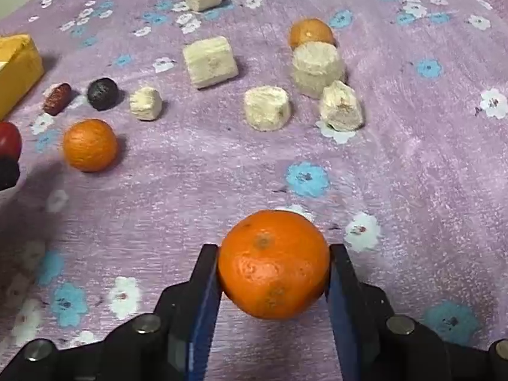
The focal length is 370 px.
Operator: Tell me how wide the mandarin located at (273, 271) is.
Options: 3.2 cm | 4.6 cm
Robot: 3.2 cm
